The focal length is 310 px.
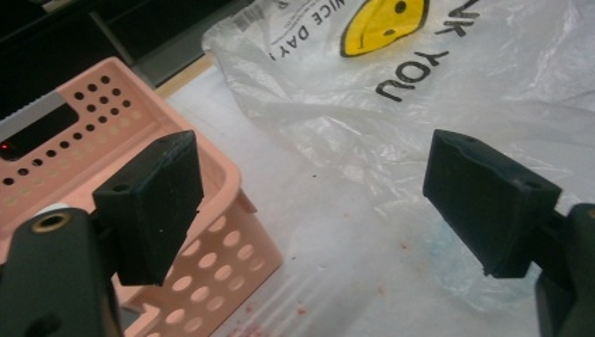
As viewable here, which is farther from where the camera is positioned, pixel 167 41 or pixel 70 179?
pixel 167 41

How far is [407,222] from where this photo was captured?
0.185 metres

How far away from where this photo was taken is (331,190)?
0.220 m

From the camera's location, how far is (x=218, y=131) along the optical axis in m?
0.317

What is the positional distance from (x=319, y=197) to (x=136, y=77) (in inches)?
7.17

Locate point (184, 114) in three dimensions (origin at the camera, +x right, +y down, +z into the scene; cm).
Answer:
(-13.6, -6.5, 36.4)

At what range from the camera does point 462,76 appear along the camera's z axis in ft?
0.829

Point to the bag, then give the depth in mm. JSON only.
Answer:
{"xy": [423, 77], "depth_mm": 267}

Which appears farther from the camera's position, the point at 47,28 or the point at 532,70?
the point at 47,28

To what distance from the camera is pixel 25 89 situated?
1.381 meters

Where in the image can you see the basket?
(232, 211)

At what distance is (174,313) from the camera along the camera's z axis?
14.9 cm

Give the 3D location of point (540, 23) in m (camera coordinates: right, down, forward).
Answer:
(0.212, -0.127, 0.263)

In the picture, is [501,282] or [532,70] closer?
[501,282]

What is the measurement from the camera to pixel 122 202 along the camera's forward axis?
7.0 cm

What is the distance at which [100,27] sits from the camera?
1.304 metres

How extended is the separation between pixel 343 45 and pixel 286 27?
7.3 centimetres

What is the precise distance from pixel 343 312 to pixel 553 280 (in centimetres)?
11.7

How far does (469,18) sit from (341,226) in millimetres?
253
